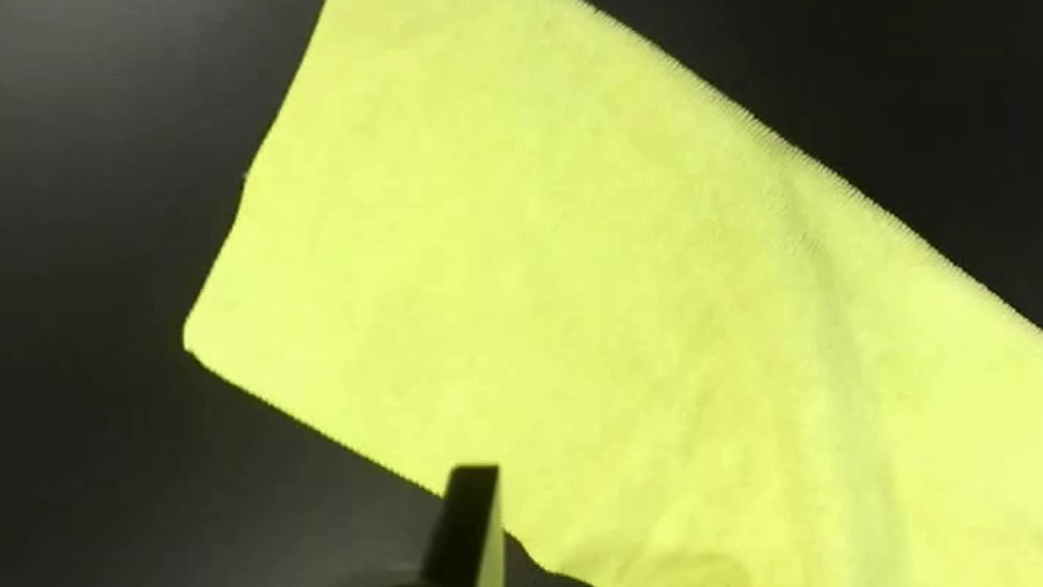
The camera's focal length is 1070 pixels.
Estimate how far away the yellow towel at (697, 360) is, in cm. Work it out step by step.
True size ≈ 17.6 cm
Endpoints: (547, 567), (834, 175)
Size in the image = sqrt((834 - 547)^2 + (567 - 175)^2) = 486 px
Depth = focal length * true size / size in the image = 1070 * 17.6 / 486 = 38.7 cm
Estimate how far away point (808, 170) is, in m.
0.37
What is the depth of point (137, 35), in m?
0.40
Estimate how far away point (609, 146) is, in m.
0.37
